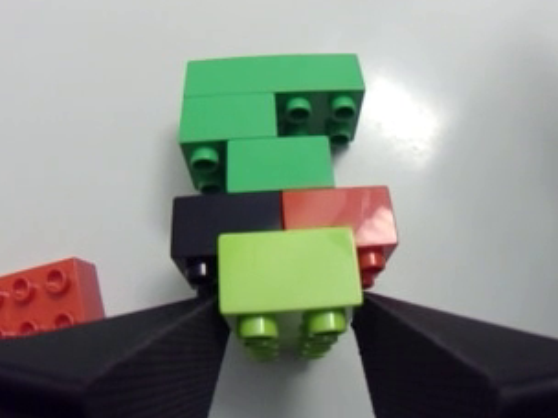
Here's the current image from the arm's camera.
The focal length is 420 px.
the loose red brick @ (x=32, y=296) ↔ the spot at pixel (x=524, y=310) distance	0.19 m.
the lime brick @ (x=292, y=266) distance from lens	0.09 m.
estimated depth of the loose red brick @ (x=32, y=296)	0.13 m.
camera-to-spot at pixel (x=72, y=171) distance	0.17 m.
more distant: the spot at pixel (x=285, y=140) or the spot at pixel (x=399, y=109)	The spot at pixel (x=399, y=109).
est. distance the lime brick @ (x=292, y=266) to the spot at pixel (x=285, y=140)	0.05 m.
